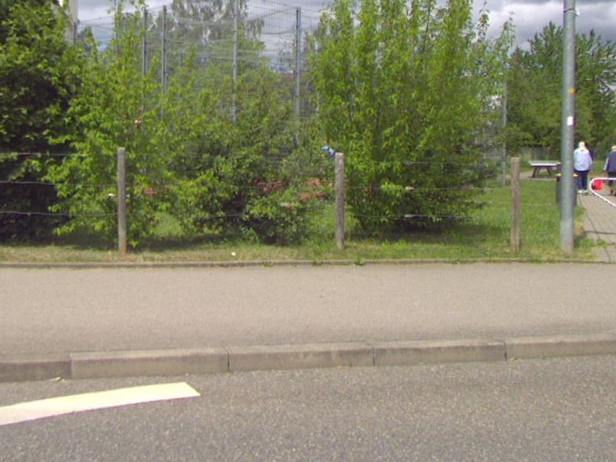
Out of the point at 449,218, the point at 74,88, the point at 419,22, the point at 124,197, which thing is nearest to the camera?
the point at 124,197

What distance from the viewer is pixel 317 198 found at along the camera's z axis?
30.6ft

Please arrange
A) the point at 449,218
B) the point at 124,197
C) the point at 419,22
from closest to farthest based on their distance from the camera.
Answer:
the point at 124,197 → the point at 419,22 → the point at 449,218

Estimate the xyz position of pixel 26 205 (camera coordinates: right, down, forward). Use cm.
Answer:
(-328, -27, 895)

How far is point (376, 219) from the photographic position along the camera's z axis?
10374 mm

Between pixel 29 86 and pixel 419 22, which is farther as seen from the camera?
pixel 419 22

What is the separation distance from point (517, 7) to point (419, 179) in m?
2.37

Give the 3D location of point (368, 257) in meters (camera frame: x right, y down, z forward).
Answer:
(0.62, 0.25, 8.76)

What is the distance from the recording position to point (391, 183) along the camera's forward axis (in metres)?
9.55

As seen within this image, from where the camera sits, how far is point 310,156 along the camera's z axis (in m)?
10.2

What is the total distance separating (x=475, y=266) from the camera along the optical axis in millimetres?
8701

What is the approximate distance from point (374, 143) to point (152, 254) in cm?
335

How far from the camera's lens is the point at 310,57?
9599 millimetres

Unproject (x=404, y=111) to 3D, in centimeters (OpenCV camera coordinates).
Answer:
(114, -139, 973)

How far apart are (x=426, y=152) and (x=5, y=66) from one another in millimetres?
5204

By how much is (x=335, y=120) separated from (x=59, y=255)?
12.9 feet

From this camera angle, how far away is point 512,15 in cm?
946

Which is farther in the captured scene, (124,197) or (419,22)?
(419,22)

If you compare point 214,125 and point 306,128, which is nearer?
point 214,125

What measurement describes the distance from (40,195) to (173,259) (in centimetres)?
237

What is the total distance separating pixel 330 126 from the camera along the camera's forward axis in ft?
33.2

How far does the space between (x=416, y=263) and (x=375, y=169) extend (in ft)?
5.00

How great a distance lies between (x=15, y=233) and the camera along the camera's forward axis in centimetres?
904
